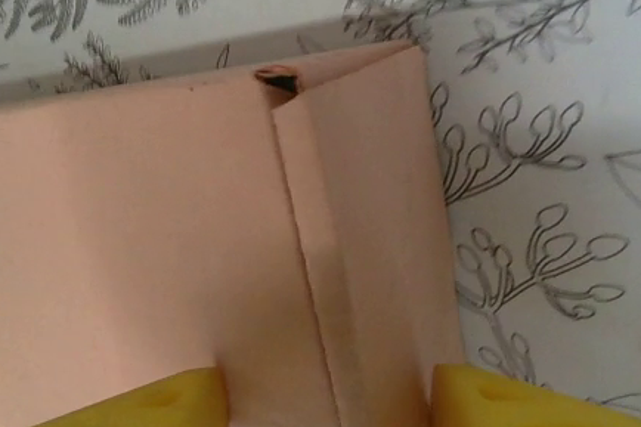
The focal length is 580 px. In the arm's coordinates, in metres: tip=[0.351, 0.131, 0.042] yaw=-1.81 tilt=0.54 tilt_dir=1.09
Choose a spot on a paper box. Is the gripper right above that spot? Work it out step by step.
Paper box: pixel (62, 251)
Spot straight below the gripper: (329, 393)
Offset right in the image ≈ -0.048 m
Offset up in the image ≈ 0.019 m
Image right, in the arm's axes = (cos(yaw), sin(yaw)) = (cos(-1.81), sin(-1.81)) = (-0.237, -0.972)
Image up, in the arm's axes = (-sin(yaw), cos(yaw)) = (0.972, -0.237)
Move = offset right × image right + offset up × image up = -0.048 × (-0.237, -0.972) + 0.019 × (0.972, -0.237) = (0.030, 0.042) m
Target = tip + move = (0.351, 0.131) + (0.030, 0.042) = (0.381, 0.173) m
Length of the move = √(0.030² + 0.042²) = 0.052 m
Lined up (within 0.02 m)? 0.052 ≥ 0.02, so no
